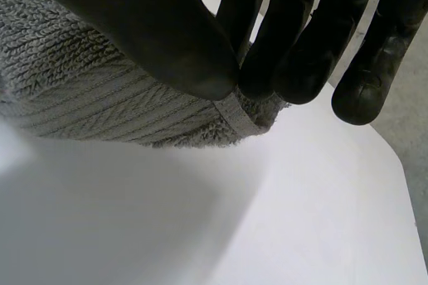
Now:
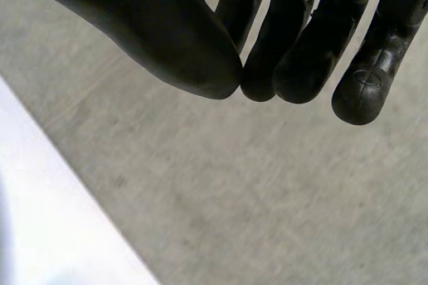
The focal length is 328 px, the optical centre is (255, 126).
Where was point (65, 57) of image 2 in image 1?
out of view
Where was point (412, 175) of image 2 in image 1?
out of view
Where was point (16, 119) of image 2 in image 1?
out of view
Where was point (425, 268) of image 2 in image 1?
out of view
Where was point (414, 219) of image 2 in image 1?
out of view
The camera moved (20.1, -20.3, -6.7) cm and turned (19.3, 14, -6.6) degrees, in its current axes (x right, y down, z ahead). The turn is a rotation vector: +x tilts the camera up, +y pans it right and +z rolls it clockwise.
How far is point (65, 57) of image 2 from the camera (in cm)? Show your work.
In image 1: out of view, so can't triangulate
Estimated depth ≈ 74.6 cm
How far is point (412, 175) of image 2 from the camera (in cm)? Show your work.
In image 1: out of view, so can't triangulate
Estimated depth ≈ 68.8 cm
